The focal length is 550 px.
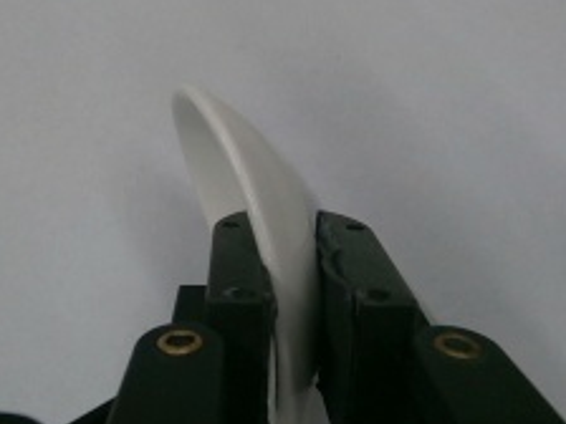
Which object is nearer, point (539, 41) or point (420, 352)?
point (420, 352)

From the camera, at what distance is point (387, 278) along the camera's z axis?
79 millimetres

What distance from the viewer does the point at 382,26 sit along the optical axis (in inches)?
5.78

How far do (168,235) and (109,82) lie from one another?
0.04 metres

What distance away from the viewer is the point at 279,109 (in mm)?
135

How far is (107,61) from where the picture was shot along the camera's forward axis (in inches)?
5.43

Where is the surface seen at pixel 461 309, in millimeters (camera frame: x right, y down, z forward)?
(37, 20, 119)

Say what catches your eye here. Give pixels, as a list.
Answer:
- white spoon [253, 182]

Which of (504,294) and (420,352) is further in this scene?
(504,294)

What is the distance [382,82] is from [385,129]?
14mm

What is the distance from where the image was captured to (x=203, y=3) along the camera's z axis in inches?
5.77

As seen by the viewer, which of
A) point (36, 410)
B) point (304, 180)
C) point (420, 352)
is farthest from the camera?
point (304, 180)

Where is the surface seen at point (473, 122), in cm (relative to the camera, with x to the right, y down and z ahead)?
(4.5, -2.2, 13.7)

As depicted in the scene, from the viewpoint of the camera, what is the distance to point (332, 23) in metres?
0.15

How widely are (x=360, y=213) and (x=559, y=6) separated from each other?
83mm

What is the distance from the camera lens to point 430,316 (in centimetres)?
11.8

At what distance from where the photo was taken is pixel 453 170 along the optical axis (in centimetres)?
13.2
